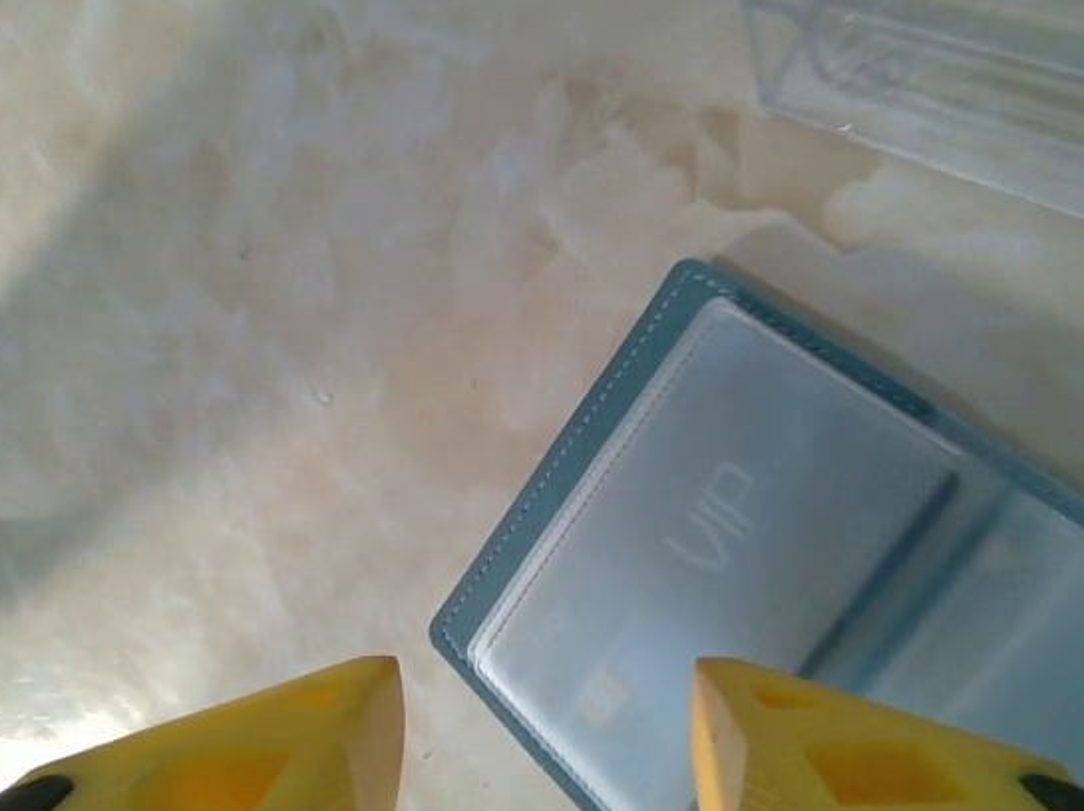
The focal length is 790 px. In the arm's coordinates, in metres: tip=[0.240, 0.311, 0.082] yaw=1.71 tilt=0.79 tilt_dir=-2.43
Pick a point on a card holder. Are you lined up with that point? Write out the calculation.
Card holder: pixel (563, 493)
Spot straight below the gripper: (706, 643)
Error right in the image ≈ -0.030 m
Error up in the image ≈ 0.028 m
Image right, in the arm's axes = (cos(yaw), sin(yaw)) = (cos(1.71), sin(1.71)) = (-0.139, 0.990)
Image up, in the arm's axes = (-sin(yaw), cos(yaw)) = (-0.990, -0.139)
Move = error right * image right + error up * image up = -0.030 * (-0.139, 0.990) + 0.028 * (-0.990, -0.139) = (-0.024, -0.034) m
Goal = tip + move = (0.240, 0.311) + (-0.024, -0.034) = (0.216, 0.277) m
Distance to move = sqrt((-0.024)^2 + (-0.034)^2) = 0.042 m
Lined up (within 0.02 m)? 0.042 >= 0.02, so no
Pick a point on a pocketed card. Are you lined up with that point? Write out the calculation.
Pocketed card: pixel (722, 533)
Spot straight below the gripper: (706, 643)
Error right in the image ≈ 0.004 m
Error up in the image ≈ 0.020 m
Image right, in the arm's axes = (cos(yaw), sin(yaw)) = (cos(1.71), sin(1.71)) = (-0.139, 0.990)
Image up, in the arm's axes = (-sin(yaw), cos(yaw)) = (-0.990, -0.139)
Move = error right * image right + error up * image up = 0.004 * (-0.139, 0.990) + 0.020 * (-0.990, -0.139) = (-0.020, 0.001) m
Goal = tip + move = (0.240, 0.311) + (-0.020, 0.001) = (0.220, 0.312) m
Distance to move = sqrt((-0.020)^2 + 0.001^2) = 0.02002 m
Lined up (within 0.02 m)? 0.02002 >= 0.02, so no
